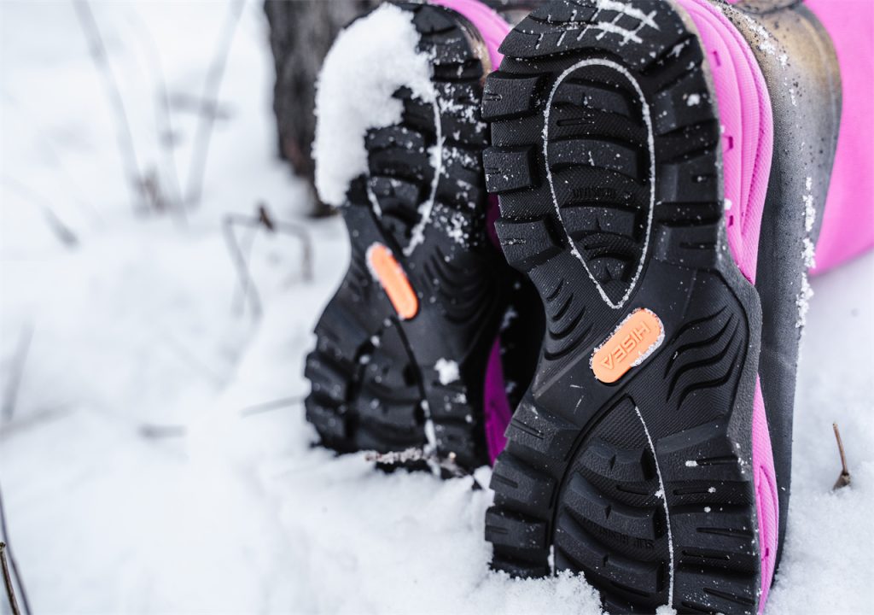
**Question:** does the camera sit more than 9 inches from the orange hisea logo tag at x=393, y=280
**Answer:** Yes.

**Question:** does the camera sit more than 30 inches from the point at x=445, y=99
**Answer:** No.

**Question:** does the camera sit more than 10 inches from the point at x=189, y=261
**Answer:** Yes.

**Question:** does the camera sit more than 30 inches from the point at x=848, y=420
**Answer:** No.

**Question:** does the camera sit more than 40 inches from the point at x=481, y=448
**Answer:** No.

